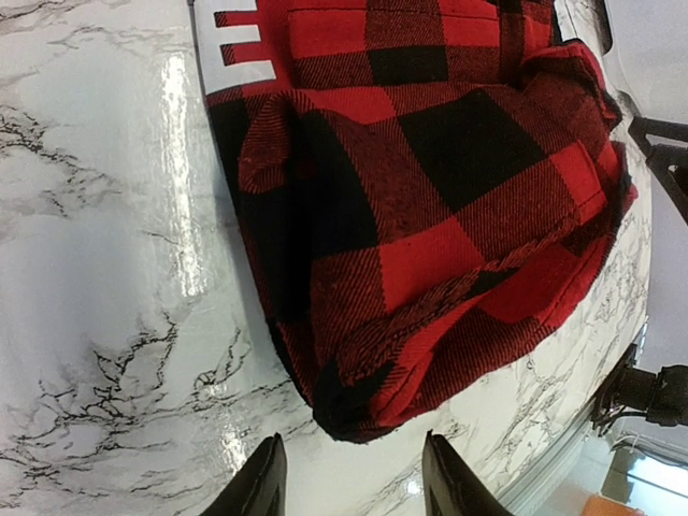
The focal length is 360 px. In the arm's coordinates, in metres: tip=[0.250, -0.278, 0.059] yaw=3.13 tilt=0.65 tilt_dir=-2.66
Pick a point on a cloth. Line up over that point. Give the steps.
Cloth: pixel (431, 187)
Going straight down, the gripper lands at: (280, 386)
Offset right in the image: about 0.033 m
Offset up in the image: about 0.073 m
Image right, in the arm's axes = (cos(yaw), sin(yaw)) = (cos(3.13), sin(3.13)) = (-1.000, 0.012)
Image up, in the arm's axes = (-sin(yaw), cos(yaw)) = (-0.012, -1.000)
Move = offset right * image right + offset up * image up = 0.033 * (-1.000, 0.012) + 0.073 * (-0.012, -1.000) = (-0.034, -0.073) m
Goal = tip + move = (0.250, -0.278) + (-0.034, -0.073) = (0.216, -0.351) m
Distance to move = sqrt((-0.034)^2 + (-0.073)^2) = 0.081 m
Lined up before the move (within 0.02 m)? 0.081 >= 0.02, so no
